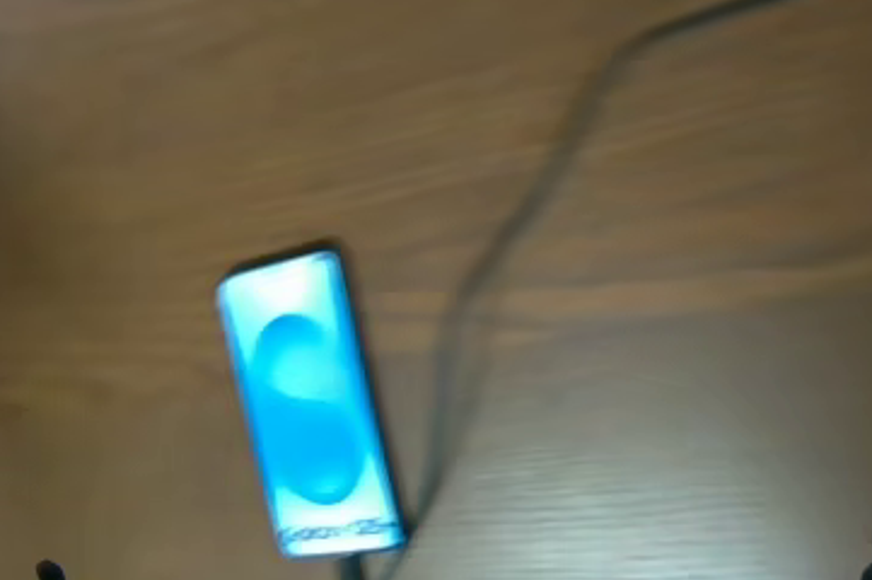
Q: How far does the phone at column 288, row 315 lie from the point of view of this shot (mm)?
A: 408 millimetres.
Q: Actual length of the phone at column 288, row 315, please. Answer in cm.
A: 16.1 centimetres.
